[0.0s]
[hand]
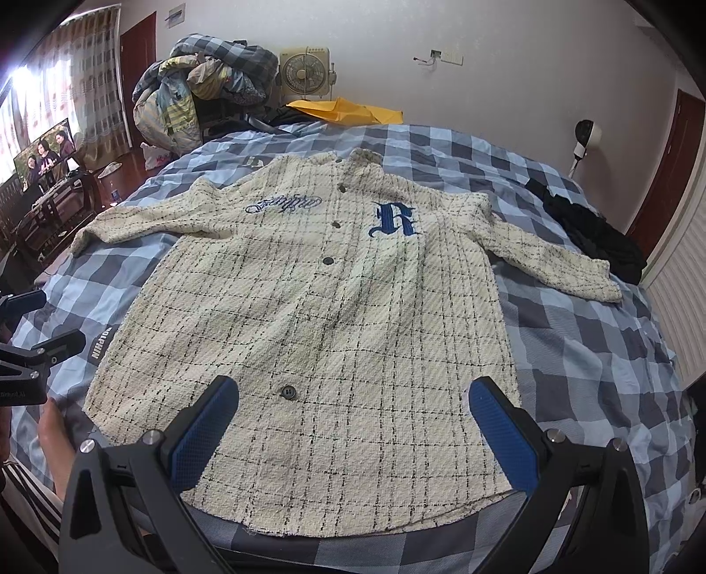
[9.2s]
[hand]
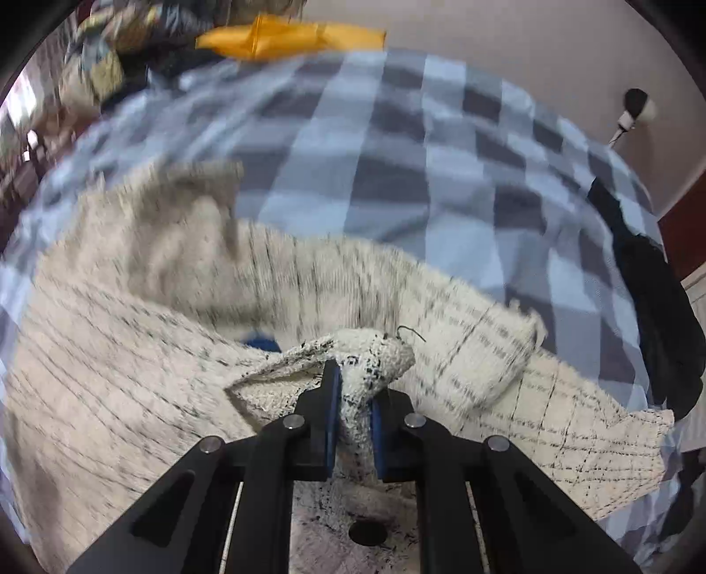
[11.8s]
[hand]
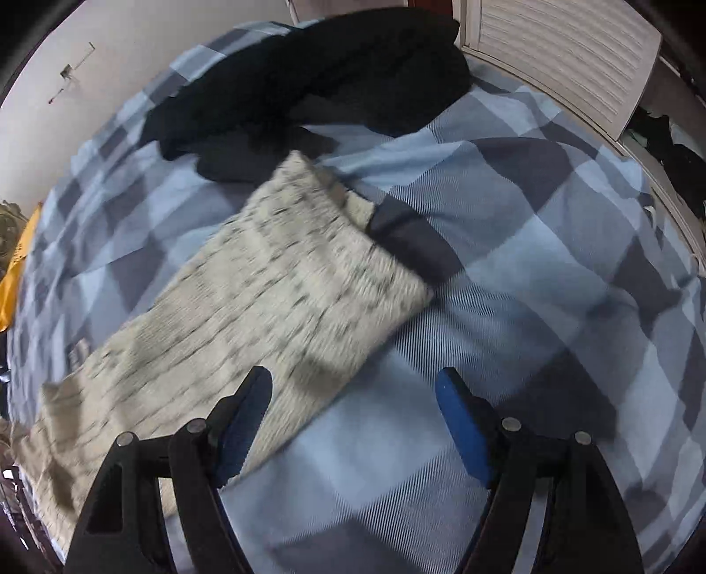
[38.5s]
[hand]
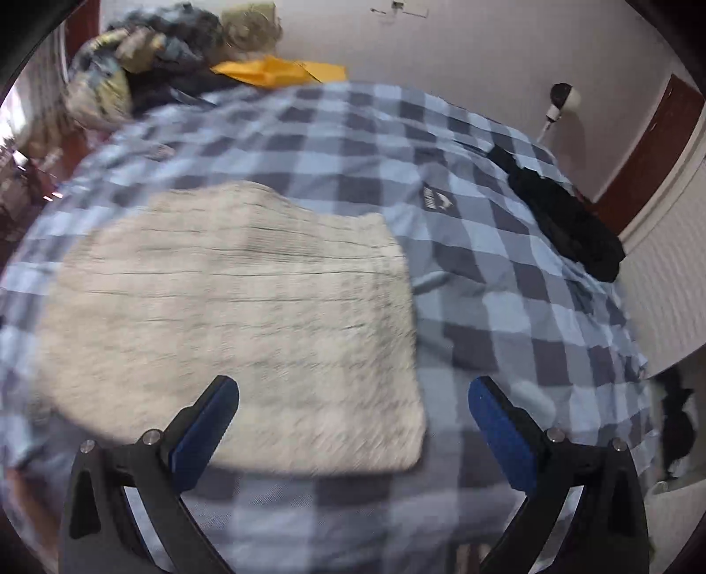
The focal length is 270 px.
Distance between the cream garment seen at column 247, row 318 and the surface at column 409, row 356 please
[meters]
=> ~0.166 m
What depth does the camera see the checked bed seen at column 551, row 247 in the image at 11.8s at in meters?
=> ~0.129 m
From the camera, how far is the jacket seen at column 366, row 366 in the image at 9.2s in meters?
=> ~0.103 m
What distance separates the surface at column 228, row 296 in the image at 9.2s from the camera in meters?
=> ~0.171 m
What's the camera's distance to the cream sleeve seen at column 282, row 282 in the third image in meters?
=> ~0.139 m
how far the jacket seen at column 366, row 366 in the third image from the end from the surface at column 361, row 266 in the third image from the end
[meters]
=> ~0.098 m
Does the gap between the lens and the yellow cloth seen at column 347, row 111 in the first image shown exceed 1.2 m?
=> nope
